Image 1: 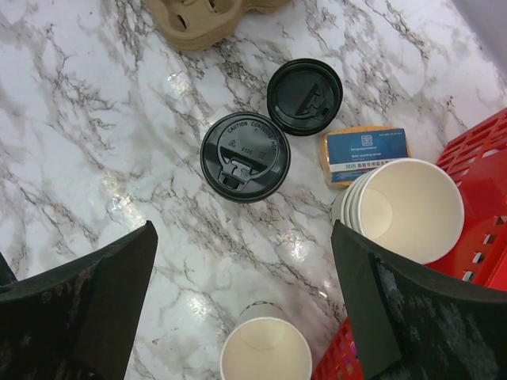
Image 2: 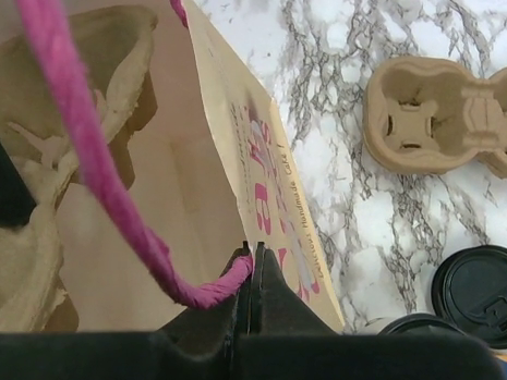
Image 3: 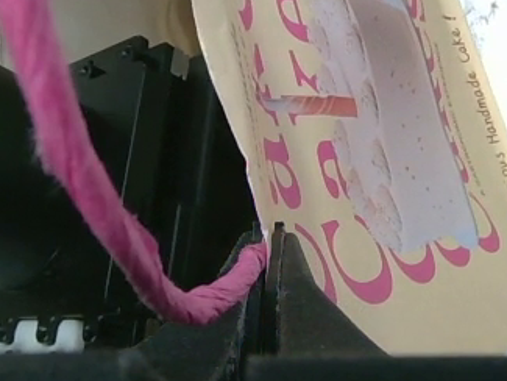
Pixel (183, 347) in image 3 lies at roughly 0.082 meters from the camera.
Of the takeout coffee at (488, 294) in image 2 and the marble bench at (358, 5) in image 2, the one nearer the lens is the takeout coffee.
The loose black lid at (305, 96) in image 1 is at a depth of 0.391 meters.
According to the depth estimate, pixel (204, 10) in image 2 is 0.465 meters from the camera.
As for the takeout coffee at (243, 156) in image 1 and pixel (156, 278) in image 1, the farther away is pixel (156, 278) in image 1.
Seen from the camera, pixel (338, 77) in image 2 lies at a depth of 0.455 meters.
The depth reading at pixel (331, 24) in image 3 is 0.207 meters.
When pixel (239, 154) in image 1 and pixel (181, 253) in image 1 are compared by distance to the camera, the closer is pixel (239, 154) in image 1.
